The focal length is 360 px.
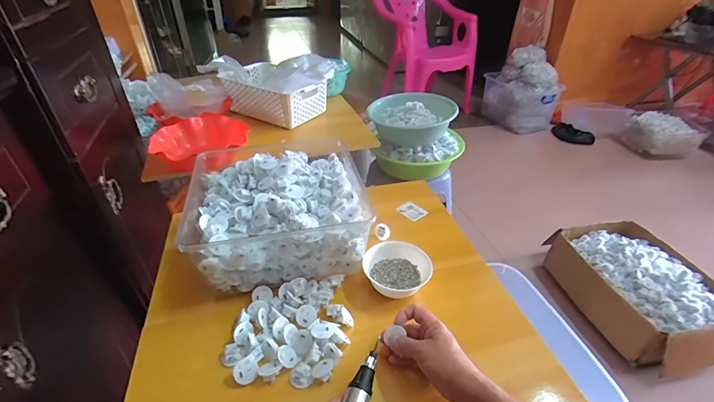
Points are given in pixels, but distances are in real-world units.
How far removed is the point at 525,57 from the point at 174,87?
1737 mm

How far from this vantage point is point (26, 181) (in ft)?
1.812

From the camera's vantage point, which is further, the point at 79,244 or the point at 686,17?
the point at 686,17

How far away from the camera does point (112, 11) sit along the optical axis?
54.83 inches

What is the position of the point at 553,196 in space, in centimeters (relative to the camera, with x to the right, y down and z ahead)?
(102.8, -2.5, 189.2)

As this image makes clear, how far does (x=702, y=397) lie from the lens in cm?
108.8

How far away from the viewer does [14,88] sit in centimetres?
54.9

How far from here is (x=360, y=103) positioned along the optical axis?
1.689 m

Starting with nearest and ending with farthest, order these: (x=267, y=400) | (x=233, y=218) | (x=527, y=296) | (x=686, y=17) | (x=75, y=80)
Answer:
(x=267, y=400) < (x=233, y=218) < (x=75, y=80) < (x=527, y=296) < (x=686, y=17)

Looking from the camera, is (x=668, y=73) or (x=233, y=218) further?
(x=668, y=73)

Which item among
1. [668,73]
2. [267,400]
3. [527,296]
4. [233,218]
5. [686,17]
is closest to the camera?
[267,400]

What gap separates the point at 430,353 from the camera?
455 mm

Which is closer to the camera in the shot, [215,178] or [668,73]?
[215,178]

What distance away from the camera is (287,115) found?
3.322 ft

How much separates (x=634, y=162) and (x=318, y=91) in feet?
5.408

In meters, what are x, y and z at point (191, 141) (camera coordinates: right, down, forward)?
(-0.418, -0.151, 0.926)

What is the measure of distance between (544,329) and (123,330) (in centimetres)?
99.1

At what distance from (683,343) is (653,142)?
3.969 feet

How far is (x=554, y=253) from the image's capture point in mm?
1240

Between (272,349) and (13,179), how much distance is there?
1.450 ft

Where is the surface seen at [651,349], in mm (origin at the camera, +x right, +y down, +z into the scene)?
(764, 384, 936)

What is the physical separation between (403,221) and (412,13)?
1.811 meters

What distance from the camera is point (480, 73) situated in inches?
100.96
